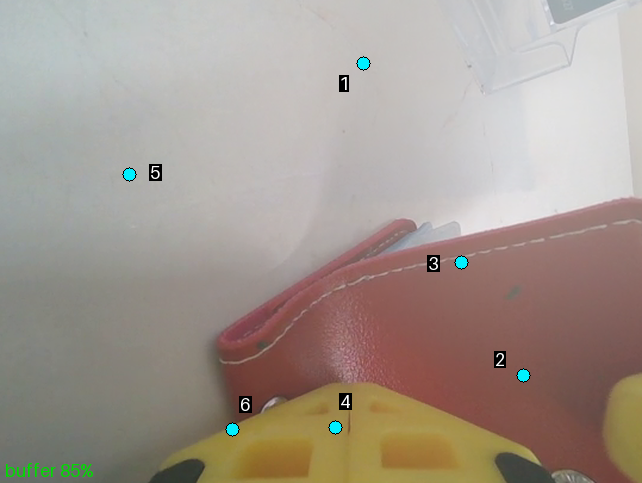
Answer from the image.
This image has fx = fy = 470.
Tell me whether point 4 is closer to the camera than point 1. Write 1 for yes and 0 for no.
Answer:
1
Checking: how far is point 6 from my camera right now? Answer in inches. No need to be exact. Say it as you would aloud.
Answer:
Three inches.
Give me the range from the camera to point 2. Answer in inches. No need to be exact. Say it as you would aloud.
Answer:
Three inches.
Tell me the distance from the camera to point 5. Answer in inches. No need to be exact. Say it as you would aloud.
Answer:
Three inches.
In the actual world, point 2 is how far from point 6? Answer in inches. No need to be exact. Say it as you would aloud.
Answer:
Two inches.
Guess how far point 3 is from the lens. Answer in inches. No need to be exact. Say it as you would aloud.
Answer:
Three inches.
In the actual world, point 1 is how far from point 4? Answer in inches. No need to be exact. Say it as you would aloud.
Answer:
Three inches.
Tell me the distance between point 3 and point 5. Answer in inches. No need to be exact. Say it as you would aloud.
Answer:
Two inches.
